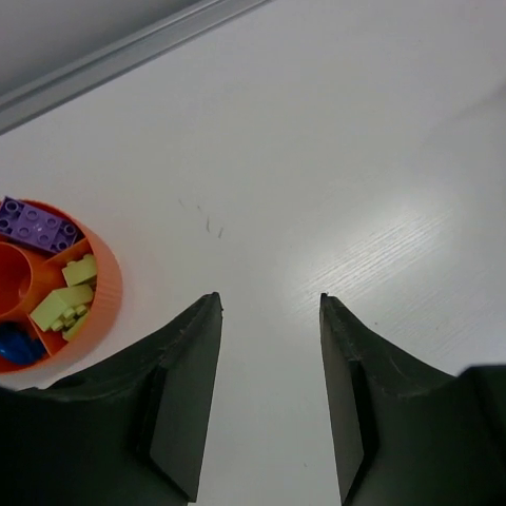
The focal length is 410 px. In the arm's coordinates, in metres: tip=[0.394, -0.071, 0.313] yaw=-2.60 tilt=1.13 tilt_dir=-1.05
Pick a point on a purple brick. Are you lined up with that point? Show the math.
Purple brick: pixel (28, 226)
Spot straight below the gripper: (268, 342)
Offset right in the picture ≈ -0.206 m
Offset up in the picture ≈ 0.095 m
Picture right, in the arm's axes = (cos(yaw), sin(yaw)) = (cos(-2.60), sin(-2.60)) = (-0.857, -0.516)
Picture up, in the arm's axes = (-sin(yaw), cos(yaw)) = (0.516, -0.857)
Move = offset right · picture right + offset up · picture up = -0.206 · (-0.857, -0.516) + 0.095 · (0.516, -0.857) = (0.226, 0.025) m
New position = tip + move = (0.394, -0.071) + (0.226, 0.025) = (0.620, -0.046) m
Distance to move = √(0.226² + 0.025²) = 0.227 m
Lined up (within 0.02 m)? 0.227 ≥ 0.02, so no
